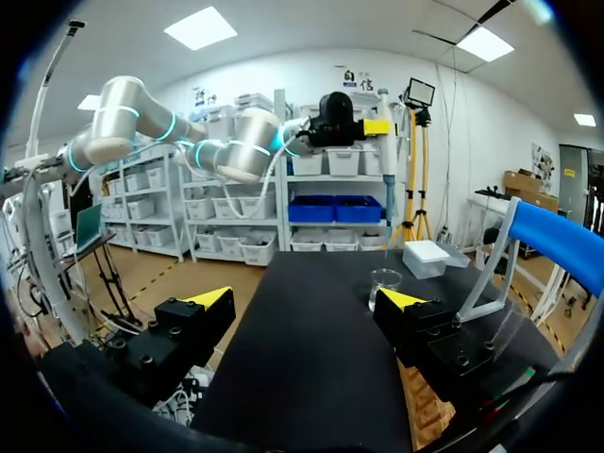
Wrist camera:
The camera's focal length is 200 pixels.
Taking depth into account, the spot at column 314, row 367 and the spot at column 360, row 75 are 263 cm apart.
Taking depth into account, the spot at column 413, row 252 and the spot at column 275, row 280 are 40 cm apart.
Taking depth into account, the spot at column 198, row 193 and the spot at column 297, row 218 are 151 cm apart.
The camera sees the spot at column 314, row 367 at a depth of 26 cm.
